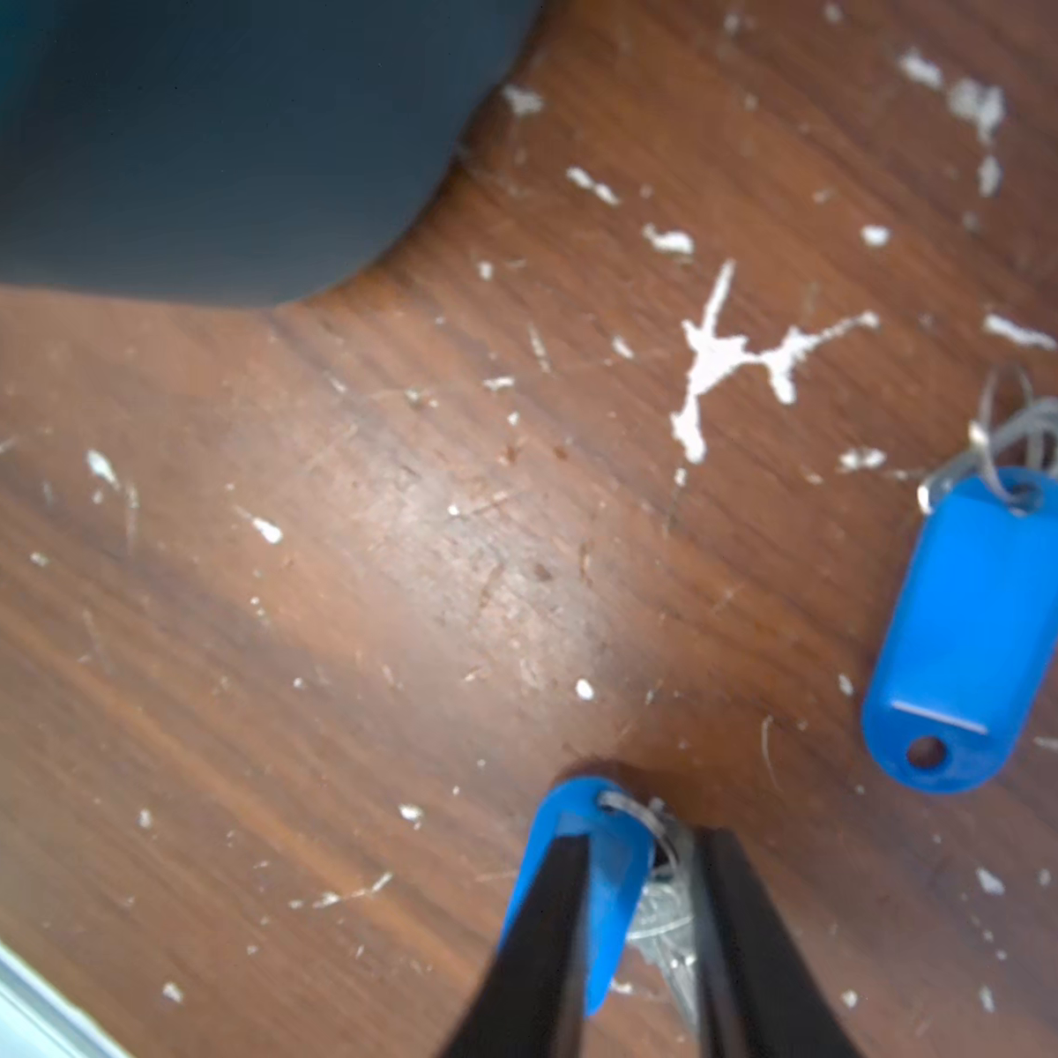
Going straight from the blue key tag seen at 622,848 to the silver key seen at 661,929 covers 1.9 centimetres.
